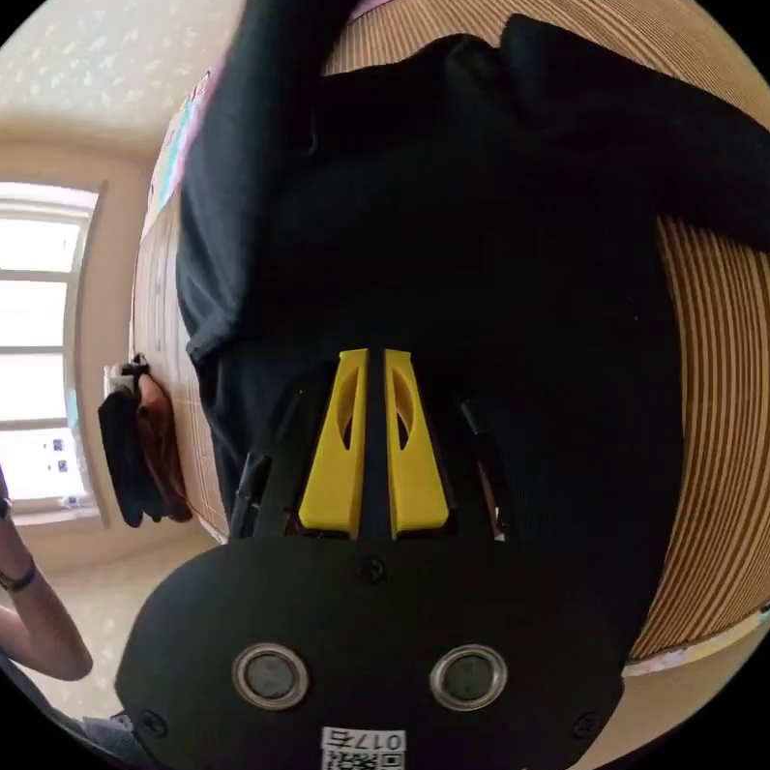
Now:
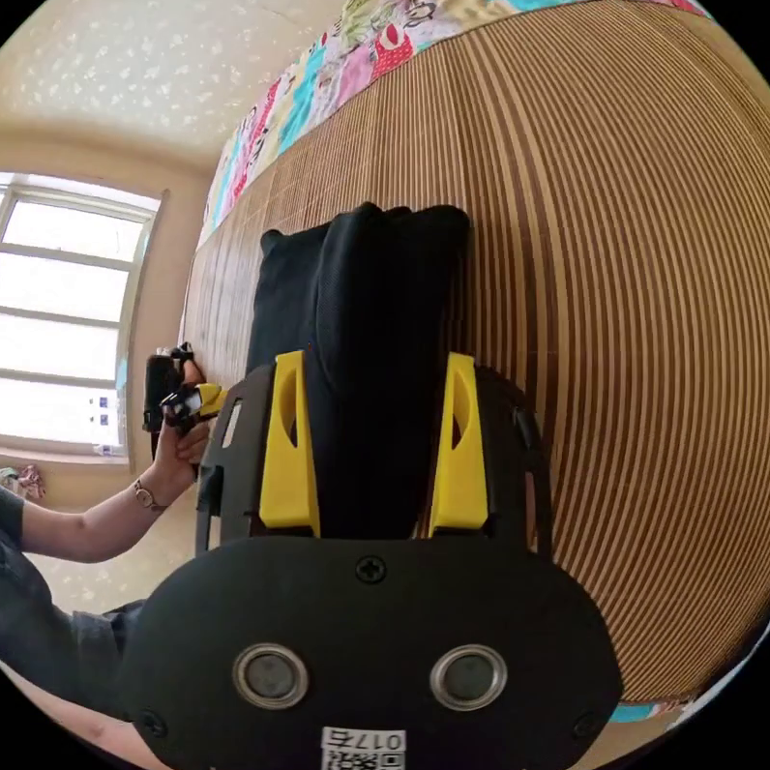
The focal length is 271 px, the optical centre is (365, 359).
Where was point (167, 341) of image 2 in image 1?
[116, 358]
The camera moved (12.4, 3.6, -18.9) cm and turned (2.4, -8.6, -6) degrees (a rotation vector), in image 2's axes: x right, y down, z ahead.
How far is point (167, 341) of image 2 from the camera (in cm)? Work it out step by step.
In image 1: (116, 358)
Lens distortion: too large to triangulate
Estimated depth ≈ 150.0 cm
